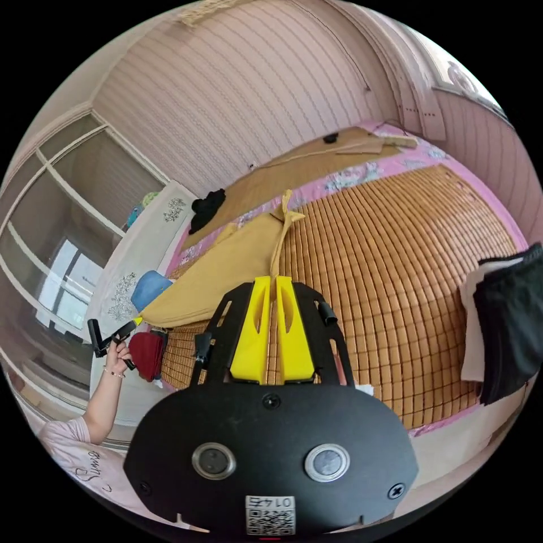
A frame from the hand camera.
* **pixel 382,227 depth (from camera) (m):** 0.439
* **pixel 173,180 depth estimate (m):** 1.610
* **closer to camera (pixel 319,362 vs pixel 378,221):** pixel 319,362
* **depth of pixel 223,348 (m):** 0.067
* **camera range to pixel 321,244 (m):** 0.546
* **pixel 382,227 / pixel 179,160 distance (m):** 2.114
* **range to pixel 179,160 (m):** 1.393
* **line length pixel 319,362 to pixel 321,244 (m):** 0.532
